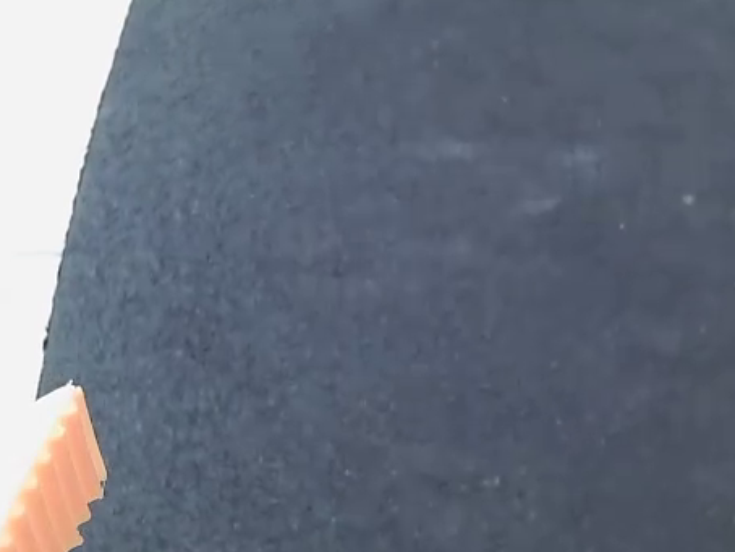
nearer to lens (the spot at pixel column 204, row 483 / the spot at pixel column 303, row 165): The spot at pixel column 204, row 483
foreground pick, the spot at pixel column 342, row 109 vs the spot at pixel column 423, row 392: The spot at pixel column 423, row 392
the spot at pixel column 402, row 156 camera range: 405 mm
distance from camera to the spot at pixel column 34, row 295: 407 mm
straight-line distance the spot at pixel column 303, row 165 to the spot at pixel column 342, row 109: 35 mm
